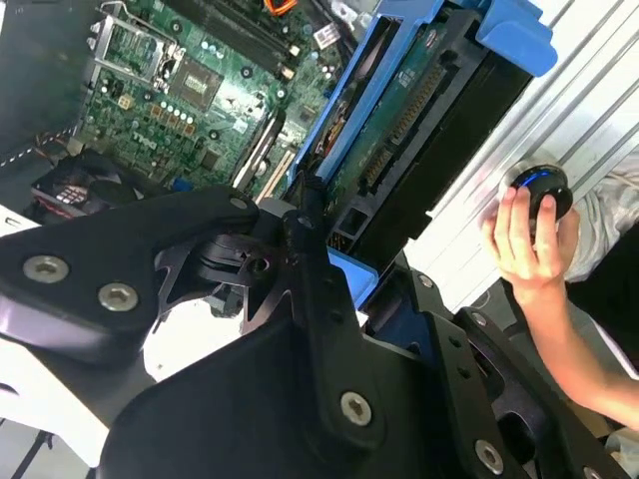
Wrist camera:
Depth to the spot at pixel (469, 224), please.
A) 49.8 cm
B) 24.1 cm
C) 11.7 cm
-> A)
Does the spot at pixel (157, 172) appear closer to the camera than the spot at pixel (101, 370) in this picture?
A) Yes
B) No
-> B)
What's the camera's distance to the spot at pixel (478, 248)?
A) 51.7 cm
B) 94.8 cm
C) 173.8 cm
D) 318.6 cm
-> A)
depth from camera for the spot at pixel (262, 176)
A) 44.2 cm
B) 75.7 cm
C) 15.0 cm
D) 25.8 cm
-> A)
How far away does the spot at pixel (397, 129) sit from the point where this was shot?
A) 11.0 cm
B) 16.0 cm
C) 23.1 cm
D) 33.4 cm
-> A)
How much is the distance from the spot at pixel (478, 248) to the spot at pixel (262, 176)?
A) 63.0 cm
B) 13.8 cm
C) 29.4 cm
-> C)
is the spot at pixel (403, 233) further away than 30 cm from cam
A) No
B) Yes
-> A)
